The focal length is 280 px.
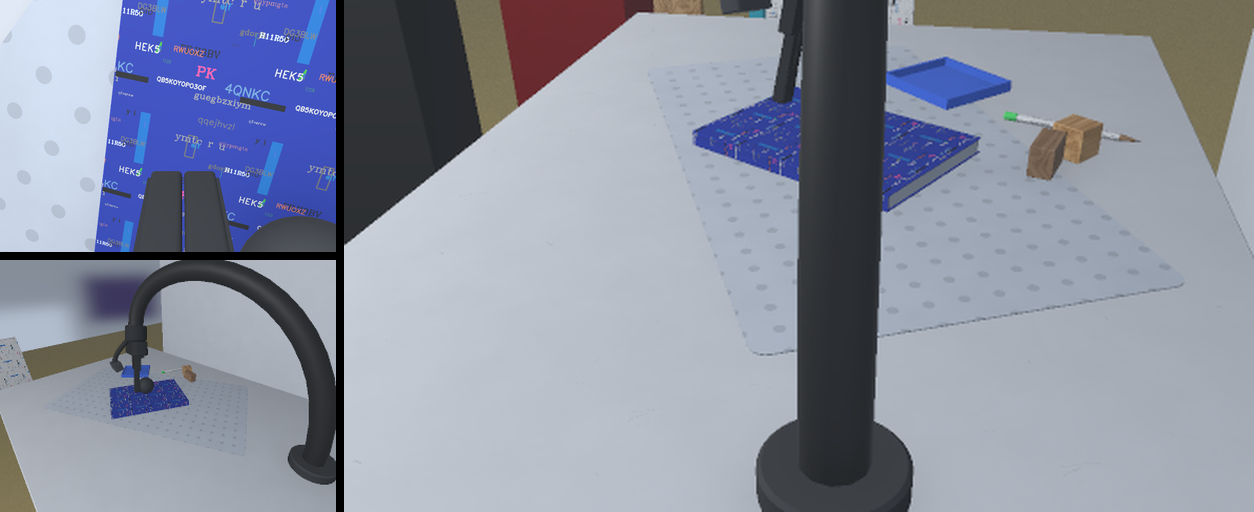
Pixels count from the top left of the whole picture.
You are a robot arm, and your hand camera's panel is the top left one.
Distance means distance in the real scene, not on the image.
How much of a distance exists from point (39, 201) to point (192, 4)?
144mm

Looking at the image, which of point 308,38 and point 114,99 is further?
point 114,99

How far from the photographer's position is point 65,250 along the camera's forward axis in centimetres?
18.1

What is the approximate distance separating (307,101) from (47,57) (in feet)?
0.415

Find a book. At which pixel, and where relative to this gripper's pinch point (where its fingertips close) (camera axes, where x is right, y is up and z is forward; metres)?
(257, 113), offset (0.033, 0.025, 0.028)

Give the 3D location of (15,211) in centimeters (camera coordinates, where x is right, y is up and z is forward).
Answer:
(-9.7, -5.4, 18.0)

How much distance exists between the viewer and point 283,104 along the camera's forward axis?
113 millimetres

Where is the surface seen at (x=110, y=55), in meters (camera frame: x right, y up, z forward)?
(-0.029, 0.035, 0.140)

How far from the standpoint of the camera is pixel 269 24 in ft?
0.349

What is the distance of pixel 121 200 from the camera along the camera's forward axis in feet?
0.466

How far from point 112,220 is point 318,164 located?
0.102 m

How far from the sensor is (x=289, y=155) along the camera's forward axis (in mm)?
118

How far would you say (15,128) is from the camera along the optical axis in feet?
0.535

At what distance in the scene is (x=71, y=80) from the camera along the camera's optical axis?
14.8 centimetres

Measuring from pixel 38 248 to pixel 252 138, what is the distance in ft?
0.514

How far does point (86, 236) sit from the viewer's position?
0.174 metres
